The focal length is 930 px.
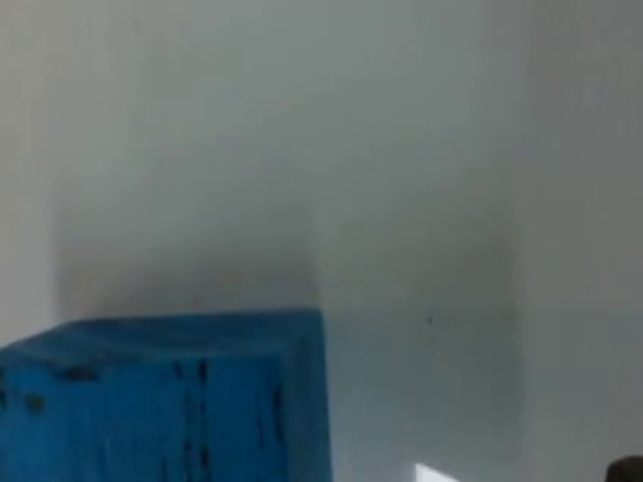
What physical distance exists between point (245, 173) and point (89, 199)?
0.03m

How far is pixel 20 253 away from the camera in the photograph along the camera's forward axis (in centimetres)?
18.4

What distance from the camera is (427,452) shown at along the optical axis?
0.18 m

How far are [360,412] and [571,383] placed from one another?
0.04 m

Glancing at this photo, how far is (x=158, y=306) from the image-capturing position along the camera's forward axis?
181mm

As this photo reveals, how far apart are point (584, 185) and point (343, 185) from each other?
0.143 feet

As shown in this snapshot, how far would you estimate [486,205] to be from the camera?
0.17 meters

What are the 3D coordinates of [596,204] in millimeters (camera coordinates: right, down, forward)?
(50, -7, 171)

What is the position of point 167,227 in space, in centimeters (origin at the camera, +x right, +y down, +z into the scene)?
(-3.0, -0.3, 18.0)

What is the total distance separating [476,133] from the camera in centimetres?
17.3

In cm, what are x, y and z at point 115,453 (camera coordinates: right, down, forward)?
(-2.9, 3.0, 13.0)

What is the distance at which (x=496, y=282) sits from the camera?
0.568 feet

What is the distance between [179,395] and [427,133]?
7.3 cm

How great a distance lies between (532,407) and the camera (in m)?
0.17

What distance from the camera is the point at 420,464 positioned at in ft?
0.58

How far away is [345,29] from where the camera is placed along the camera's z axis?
0.574ft

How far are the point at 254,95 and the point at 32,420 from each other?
76 mm
